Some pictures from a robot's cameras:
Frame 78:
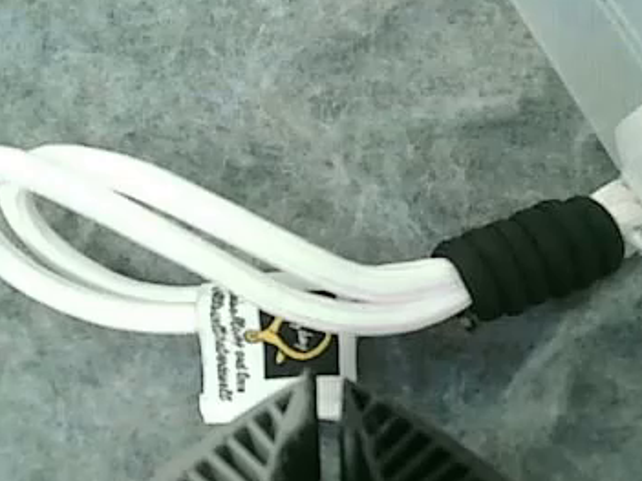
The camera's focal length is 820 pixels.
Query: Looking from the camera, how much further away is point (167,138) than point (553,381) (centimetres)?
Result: 3.2
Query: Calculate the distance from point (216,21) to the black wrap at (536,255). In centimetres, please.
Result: 9.5
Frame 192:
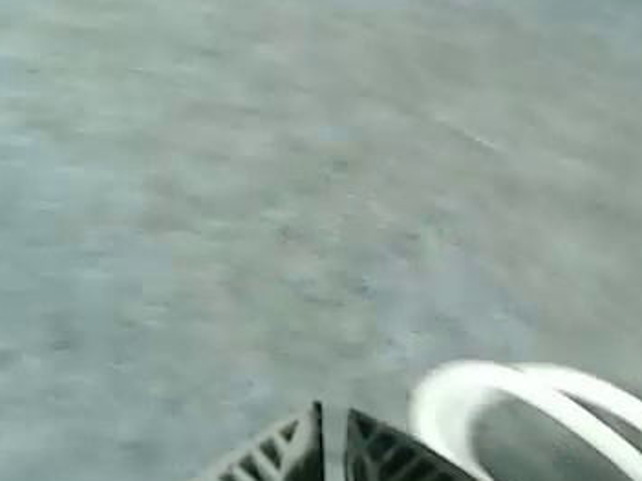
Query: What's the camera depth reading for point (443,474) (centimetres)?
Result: 10.8
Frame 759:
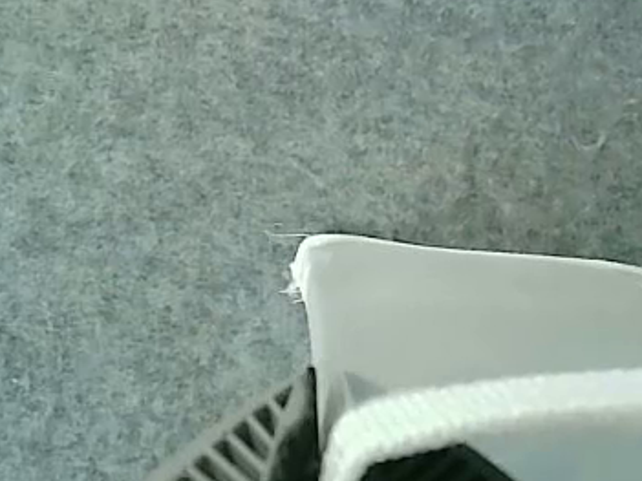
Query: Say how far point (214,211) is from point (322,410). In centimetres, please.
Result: 19.4
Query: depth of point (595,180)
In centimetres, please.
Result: 32.4
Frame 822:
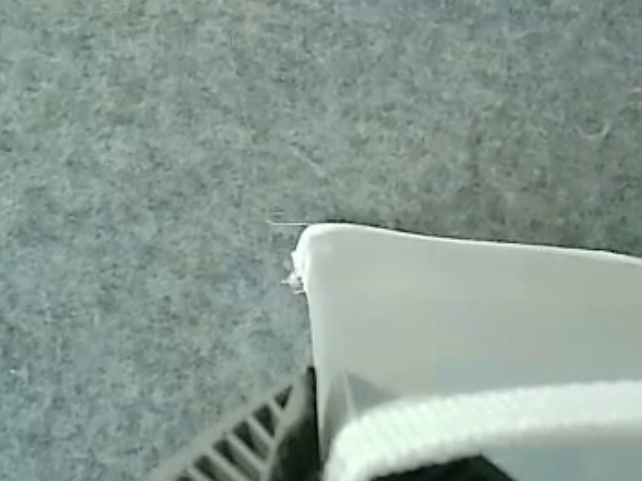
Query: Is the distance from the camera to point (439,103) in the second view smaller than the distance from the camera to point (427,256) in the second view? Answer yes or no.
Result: No.
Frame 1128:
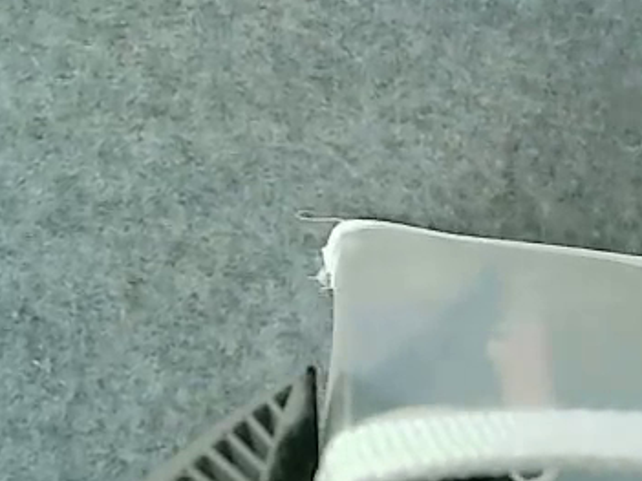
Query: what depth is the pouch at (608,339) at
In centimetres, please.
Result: 27.1
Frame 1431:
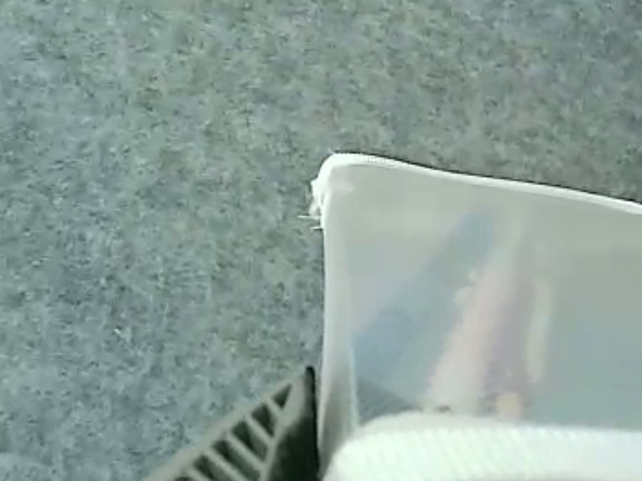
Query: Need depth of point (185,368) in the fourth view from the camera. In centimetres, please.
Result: 30.3
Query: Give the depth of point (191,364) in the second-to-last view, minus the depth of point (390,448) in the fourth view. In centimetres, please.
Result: 19.3
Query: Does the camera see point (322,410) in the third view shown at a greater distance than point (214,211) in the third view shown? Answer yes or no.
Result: No.
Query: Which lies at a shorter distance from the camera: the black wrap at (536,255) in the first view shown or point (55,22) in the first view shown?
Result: black wrap at (536,255) in the first view shown
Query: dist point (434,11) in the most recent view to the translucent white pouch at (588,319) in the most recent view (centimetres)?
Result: 11.9
